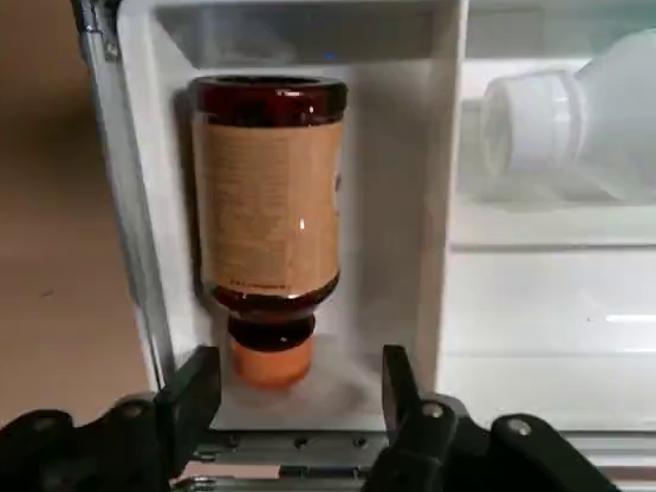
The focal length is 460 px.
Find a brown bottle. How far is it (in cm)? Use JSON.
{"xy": [266, 131], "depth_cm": 11.4}
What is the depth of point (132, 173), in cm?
12.5
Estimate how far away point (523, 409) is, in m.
0.16
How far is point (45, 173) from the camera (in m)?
0.25
